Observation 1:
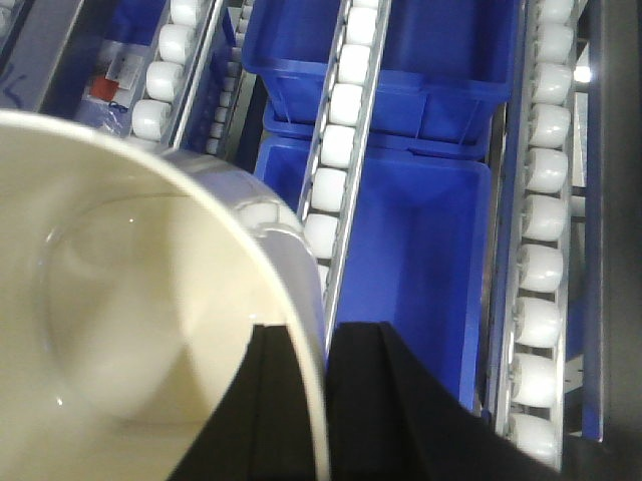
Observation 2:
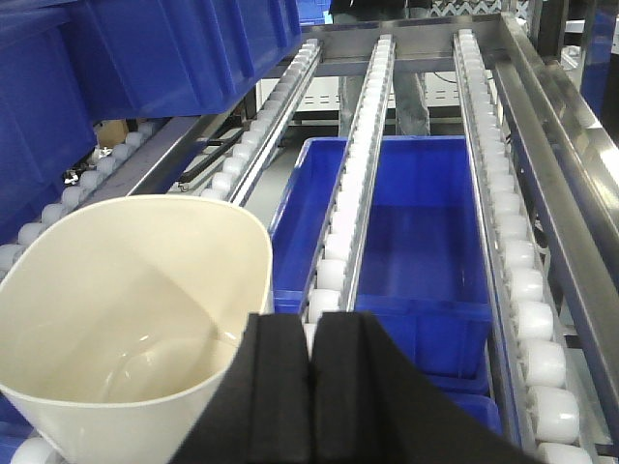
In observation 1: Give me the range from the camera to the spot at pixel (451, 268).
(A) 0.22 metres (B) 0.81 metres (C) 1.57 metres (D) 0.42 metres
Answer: (B) 0.81 metres
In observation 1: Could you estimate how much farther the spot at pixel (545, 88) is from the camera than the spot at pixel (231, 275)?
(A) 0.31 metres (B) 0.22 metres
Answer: (B) 0.22 metres
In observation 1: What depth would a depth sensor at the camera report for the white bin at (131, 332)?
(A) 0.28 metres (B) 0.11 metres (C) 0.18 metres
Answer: (C) 0.18 metres
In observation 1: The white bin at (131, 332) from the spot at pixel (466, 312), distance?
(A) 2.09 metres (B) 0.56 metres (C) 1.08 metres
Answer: (B) 0.56 metres
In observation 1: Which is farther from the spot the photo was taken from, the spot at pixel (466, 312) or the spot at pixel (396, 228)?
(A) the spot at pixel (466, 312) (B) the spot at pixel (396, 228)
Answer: (B) the spot at pixel (396, 228)
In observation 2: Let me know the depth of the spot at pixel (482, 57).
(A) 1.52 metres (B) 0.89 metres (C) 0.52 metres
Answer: (B) 0.89 metres
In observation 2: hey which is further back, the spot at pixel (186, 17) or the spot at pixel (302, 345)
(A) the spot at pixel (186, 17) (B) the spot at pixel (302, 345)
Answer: (A) the spot at pixel (186, 17)
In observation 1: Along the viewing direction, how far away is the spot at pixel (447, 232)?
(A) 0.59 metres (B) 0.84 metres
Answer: (B) 0.84 metres
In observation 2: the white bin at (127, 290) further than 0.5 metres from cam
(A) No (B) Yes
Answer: (A) No
